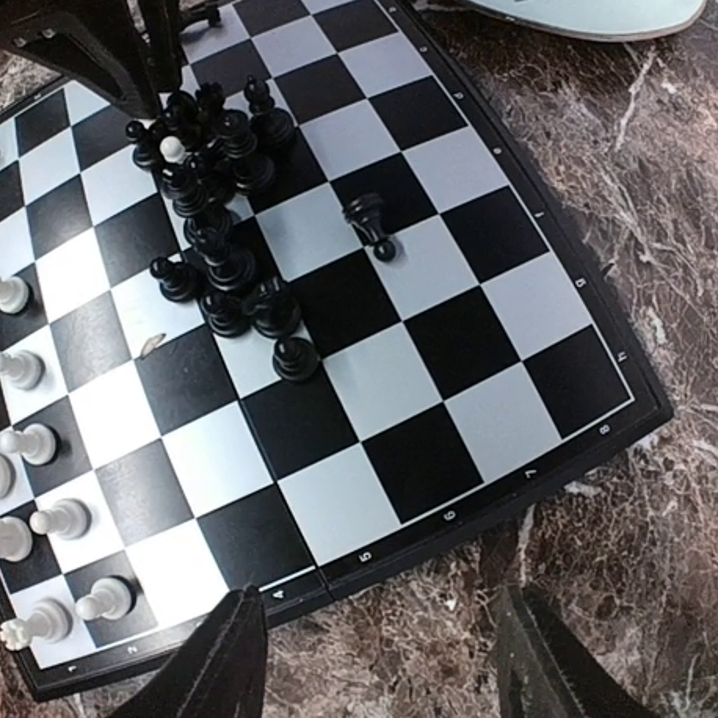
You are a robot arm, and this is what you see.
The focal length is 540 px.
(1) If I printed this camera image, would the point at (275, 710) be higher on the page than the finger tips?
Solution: No.
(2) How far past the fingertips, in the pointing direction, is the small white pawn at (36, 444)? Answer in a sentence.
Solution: The axial distance from the jaws to the small white pawn at (36, 444) is 7.5cm.
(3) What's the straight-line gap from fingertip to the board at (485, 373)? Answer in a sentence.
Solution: From the end effector fingertips to the board it is 10.6cm.
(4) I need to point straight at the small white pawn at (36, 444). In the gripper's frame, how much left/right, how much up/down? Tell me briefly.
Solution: Shift 12.9cm left and 2.1cm down.
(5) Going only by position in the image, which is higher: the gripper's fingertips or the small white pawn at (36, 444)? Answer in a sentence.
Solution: The small white pawn at (36, 444) is higher in the image.
